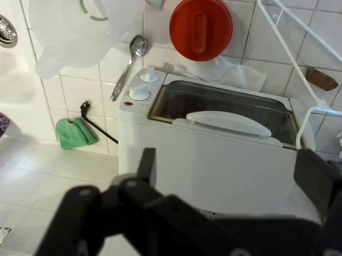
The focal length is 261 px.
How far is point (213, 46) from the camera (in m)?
0.504
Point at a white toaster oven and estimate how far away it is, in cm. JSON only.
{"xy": [206, 156], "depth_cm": 48.9}
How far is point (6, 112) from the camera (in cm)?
79.4
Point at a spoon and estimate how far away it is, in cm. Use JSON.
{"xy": [124, 76], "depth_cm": 64.4}
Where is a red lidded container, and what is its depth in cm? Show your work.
Location: (181, 35)
Endpoints: (169, 30), (232, 30)
Apparent size = 232 - 169 = 63 px
Real size ~ 12.0 cm
Distance = focal length * real size / apparent size = 261 * 12.0 / 63 = 49.7 cm
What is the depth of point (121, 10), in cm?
42.4
